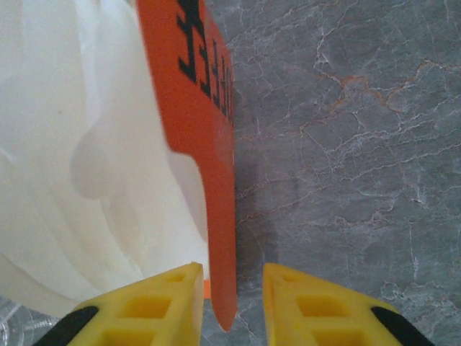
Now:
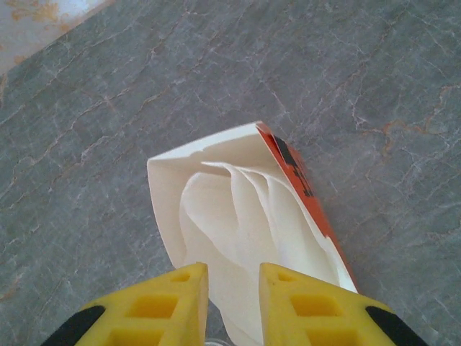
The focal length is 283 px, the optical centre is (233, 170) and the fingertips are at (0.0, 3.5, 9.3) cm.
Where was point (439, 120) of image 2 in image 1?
[404, 96]
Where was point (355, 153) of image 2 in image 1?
[300, 97]
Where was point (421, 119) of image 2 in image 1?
[387, 87]
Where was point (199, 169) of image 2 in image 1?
out of view
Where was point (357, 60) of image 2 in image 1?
out of view
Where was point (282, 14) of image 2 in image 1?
out of view
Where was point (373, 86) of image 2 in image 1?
[355, 24]
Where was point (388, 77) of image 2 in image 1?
[377, 20]
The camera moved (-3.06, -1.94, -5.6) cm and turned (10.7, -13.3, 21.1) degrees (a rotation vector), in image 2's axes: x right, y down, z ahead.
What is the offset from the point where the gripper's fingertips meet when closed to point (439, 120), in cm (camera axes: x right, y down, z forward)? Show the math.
Match in image 1: (404, 96)
Lens distortion: small
Without the rotation = (404, 96) rotated by (-10.7, 13.3, -21.1) degrees = (459, 67)
Disparity in y = 67 - 120 = -53 px
Pixels from centre = 67 - 170 = -103 px
Depth = (focal length * move down - pixels from centre * move ahead) / disparity = (283 * (-1.94) - (-103) * (-5.6)) / (-53) = (-549.02 - 576.8) / (-53) = -1125.82 / (-53) = 21.2 cm
Right of the camera: about 15.6 cm
Down from the camera: about -3.9 cm
From the fingertips = (right, down, depth) - fingertips = (15.6, -3.9, 21.2) - (0.0, 3.5, 9.3) = (15.6, -7.4, 11.9) cm
Between the fingers? no
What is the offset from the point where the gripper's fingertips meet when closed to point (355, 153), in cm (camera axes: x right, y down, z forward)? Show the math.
Match in image 1: (300, 97)
Lens distortion: small
Without the rotation = (300, 97) rotated by (-10.7, 13.3, -21.1) degrees = (346, 115)
Disparity in y = 115 - 153 = -38 px
Pixels from centre = 115 - 170 = -55 px
Depth = (focal length * move down - pixels from centre * move ahead) / disparity = (283 * (-1.94) - (-55) * (-5.6)) / (-38) = (-549.02 - 308) / (-38) = -857.02 / (-38) = 22.6 cm
Right of the camera = (x - centre x) * depth / focal length = (355 - 233) * 22.6 / 283 = 9.7 cm
Down from the camera = (y - centre y) * depth / focal length = (153 - 170) * 22.6 / 283 = -1.4 cm
From the fingertips = (right, down, depth) - fingertips = (9.7, -1.4, 22.6) - (0.0, 3.5, 9.3) = (9.7, -4.9, 13.3) cm
Between the fingers? no
